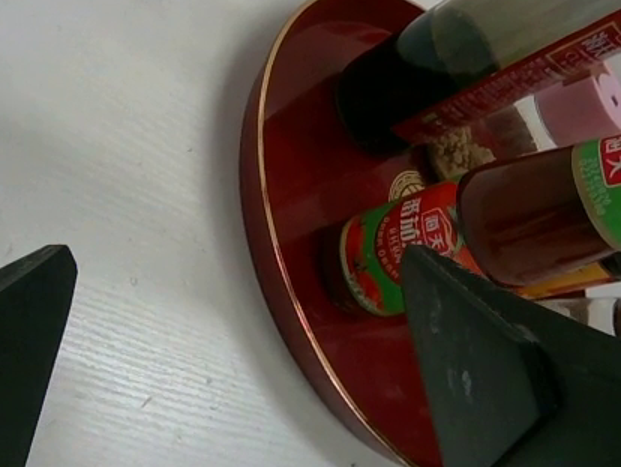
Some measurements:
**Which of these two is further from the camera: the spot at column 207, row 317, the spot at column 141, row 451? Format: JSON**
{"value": "spot at column 207, row 317"}

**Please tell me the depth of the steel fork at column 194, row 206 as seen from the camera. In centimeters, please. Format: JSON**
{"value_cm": null}

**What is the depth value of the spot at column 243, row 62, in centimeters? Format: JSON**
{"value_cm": 30.3}

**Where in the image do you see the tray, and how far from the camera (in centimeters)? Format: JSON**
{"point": [294, 215], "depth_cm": 29.4}

